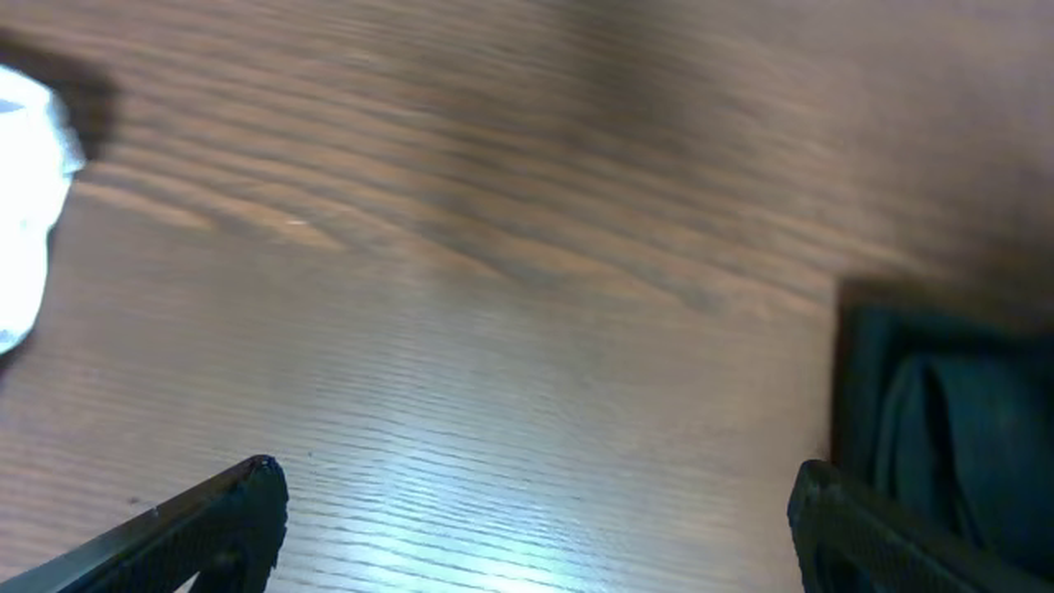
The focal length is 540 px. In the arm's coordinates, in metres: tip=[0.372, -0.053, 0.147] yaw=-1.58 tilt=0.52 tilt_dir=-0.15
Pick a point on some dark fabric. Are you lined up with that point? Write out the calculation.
Dark fabric: at (916, 443)
Where the gripper would land: (501, 388)
Error right in the image ≈ 0.186 m
Error up in the image ≈ -0.022 m
Image right, in the arm's axes = (cos(yaw), sin(yaw)) = (cos(-1.58), sin(-1.58)) = (-0.009, -1.000)
Image up, in the arm's axes = (-sin(yaw), cos(yaw)) = (1.000, -0.009)
Move = error right · image right + error up · image up = 0.186 · (-0.009, -1.000) + (-0.022) · (1.000, -0.009) = (-0.024, -0.186) m
Target = tip + move = (0.372, -0.053) + (-0.024, -0.186) = (0.348, -0.239) m
Length of the move = √((-0.024)² + (-0.186)²) = 0.188 m
Lined up (within 0.02 m)? 0.188 ≥ 0.02, so no
